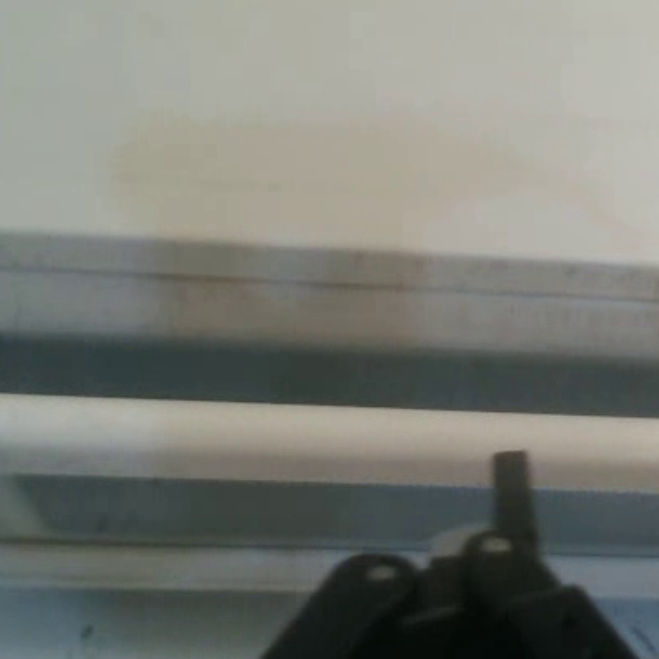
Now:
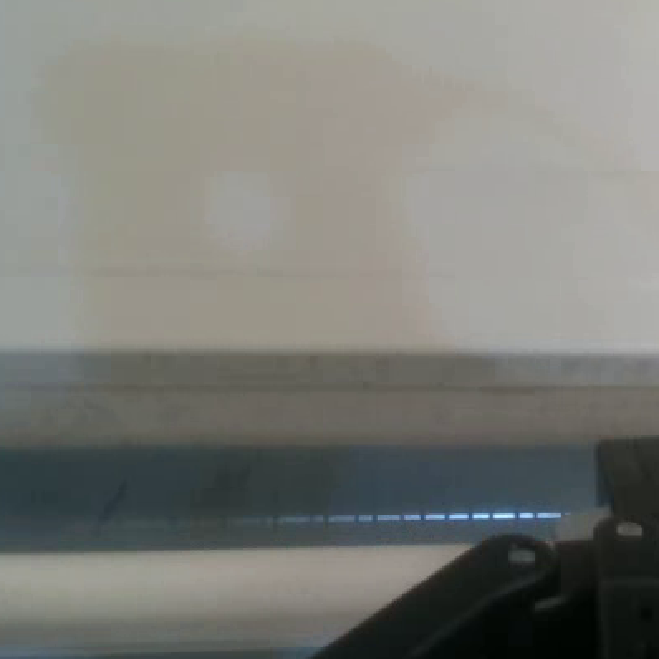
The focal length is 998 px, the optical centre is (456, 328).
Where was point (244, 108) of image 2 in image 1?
[307, 63]
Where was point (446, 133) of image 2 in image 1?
[473, 87]
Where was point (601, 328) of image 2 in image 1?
[597, 243]
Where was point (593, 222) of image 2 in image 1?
[594, 161]
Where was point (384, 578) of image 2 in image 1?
[409, 434]
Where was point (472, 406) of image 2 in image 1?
[488, 311]
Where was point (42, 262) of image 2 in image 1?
[142, 174]
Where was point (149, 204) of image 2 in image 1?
[228, 134]
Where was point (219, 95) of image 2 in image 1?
[287, 53]
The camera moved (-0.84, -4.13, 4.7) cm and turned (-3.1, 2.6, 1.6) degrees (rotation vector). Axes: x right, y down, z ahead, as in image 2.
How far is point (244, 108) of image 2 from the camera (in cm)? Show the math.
In image 1: (307, 63)
Lens distortion: small
With the camera's turn undone = (307, 63) rotated by (3.1, -2.6, -1.6) degrees = (249, 7)
Shift in y = 7 − 108 = -101 px
Pixels from centre = 7 − 328 = -321 px
Depth = (focal length × move down − pixels from centre × move ahead) ÷ shift = (998 × (-4.13) − (-321) × 4.7) ÷ (-101) = (-4121.74 − (-1508.7)) ÷ (-101) = -2613.04 ÷ (-101) = 25.9 cm
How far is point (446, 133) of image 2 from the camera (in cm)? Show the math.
In image 1: (473, 87)
Lens distortion: small
With the camera's turn undone = (473, 87) rotated by (3.1, -2.6, -1.6) degrees = (420, 29)
Shift in y = 29 − 133 = -104 px
Pixels from centre = 29 − 328 = -299 px
Depth = (focal length × move down − pixels from centre × move ahead) ÷ shift = (998 × (-4.13) − (-299) × 4.7) ÷ (-104) = (-4121.74 − (-1405.3)) ÷ (-104) = -2716.44 ÷ (-104) = 26.1 cm
